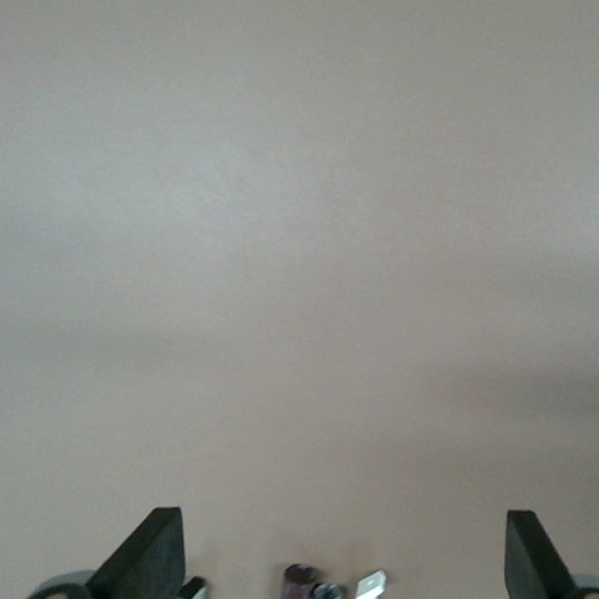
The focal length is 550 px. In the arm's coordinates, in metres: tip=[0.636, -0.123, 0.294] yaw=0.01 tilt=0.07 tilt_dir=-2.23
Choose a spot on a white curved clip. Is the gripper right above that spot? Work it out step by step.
White curved clip: at (369, 588)
Spot straight below the gripper: (382, 357)
Gap right in the picture ~ -0.015 m
Gap up in the picture ~ -0.204 m
Picture right, in the arm's axes = (cos(yaw), sin(yaw)) = (cos(0.01), sin(0.01)) = (1.000, 0.010)
Picture up, in the arm's axes = (-sin(yaw), cos(yaw)) = (-0.010, 1.000)
Move = gap right * picture right + gap up * picture up = -0.015 * (1.000, 0.010) + (-0.204) * (-0.010, 1.000) = (-0.013, -0.204) m
New position = tip + move = (0.636, -0.123) + (-0.013, -0.204) = (0.623, -0.327) m
Length of the move = sqrt((-0.013)**2 + (-0.204)**2) = 0.204 m
Lined up (within 0.02 m)? 0.204 >= 0.02, so no
